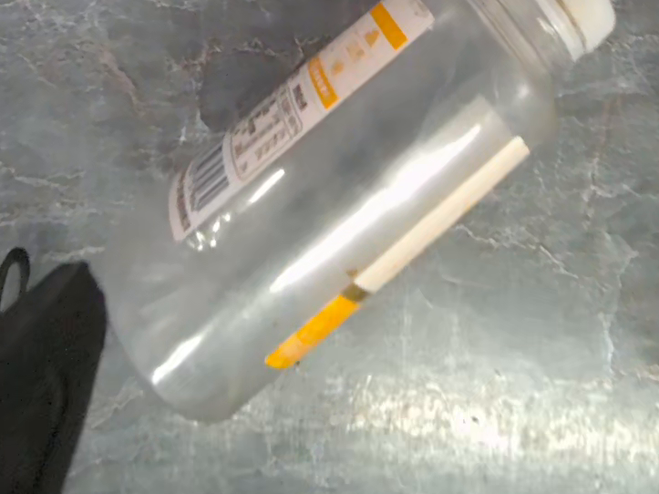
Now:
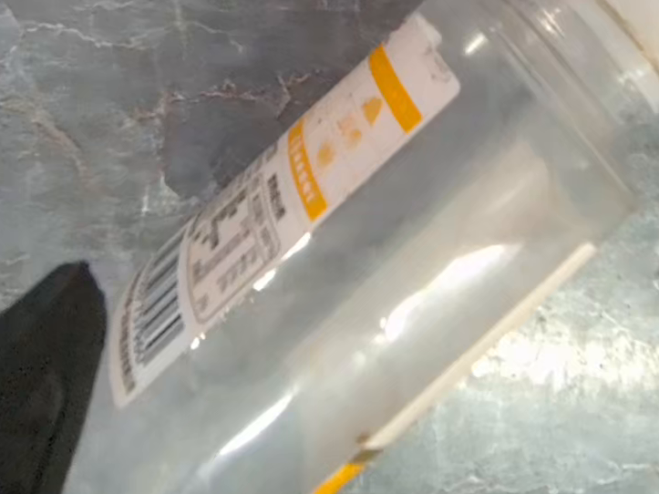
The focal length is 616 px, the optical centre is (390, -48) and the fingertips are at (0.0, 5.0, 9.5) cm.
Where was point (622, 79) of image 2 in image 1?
[550, 30]
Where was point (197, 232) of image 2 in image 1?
[237, 128]
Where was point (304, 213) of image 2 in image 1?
[321, 104]
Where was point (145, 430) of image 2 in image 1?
[192, 259]
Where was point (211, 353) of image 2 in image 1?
[247, 201]
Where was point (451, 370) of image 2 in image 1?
[424, 222]
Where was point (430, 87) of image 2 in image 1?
[414, 20]
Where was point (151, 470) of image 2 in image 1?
[193, 289]
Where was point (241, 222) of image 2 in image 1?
[272, 116]
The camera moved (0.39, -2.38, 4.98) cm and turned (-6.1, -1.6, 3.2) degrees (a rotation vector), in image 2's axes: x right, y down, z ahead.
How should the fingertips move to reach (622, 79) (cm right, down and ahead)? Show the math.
Match in image 1: (550, 30)
Lens distortion: small
With the camera's turn undone = (550, 30) rotated by (6.1, 1.6, -3.2) degrees = (570, -45)
Disparity in y = -45 - 79 = -124 px
Pixels from centre = -45 - (-48) = 3 px
Depth = (focal length * move down - pixels from centre * move ahead) / disparity = (616 * (-2.38) - 3 * 4.98) / (-124) = (-1466.08 - 14.94) / (-124) = -1481.02 / (-124) = 11.9 cm
Right of the camera: about 4.5 cm
Down from the camera: about 2.3 cm
Offset = (right, down, depth) - fingertips = (4.5, 2.3, 11.9) - (0.0, 5.0, 9.5) = (4.5, -2.7, 2.4) cm
If I closed now, would that point be between the fingertips? no
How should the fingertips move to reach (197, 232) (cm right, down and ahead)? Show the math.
Match in image 1: (237, 128)
Lens distortion: small
With the camera's turn undone = (237, 128) rotated by (6.1, 1.6, -3.2) degrees = (267, 66)
Disparity in y = 66 - 232 = -166 px
Pixels from centre = 66 - (-48) = 114 px
Depth = (focal length * move down - pixels from centre * move ahead) / disparity = (616 * (-2.38) - 114 * 4.98) / (-166) = (-1466.08 - 567.72) / (-166) = -2033.8 / (-166) = 12.3 cm
Right of the camera: about -3.9 cm
Down from the camera: about 5.3 cm
Offset = (right, down, depth) - fingertips = (-3.9, 5.3, 12.3) - (0.0, 5.0, 9.5) = (-3.9, 0.3, 2.8) cm
If I closed now, would that point be between the fingertips? no
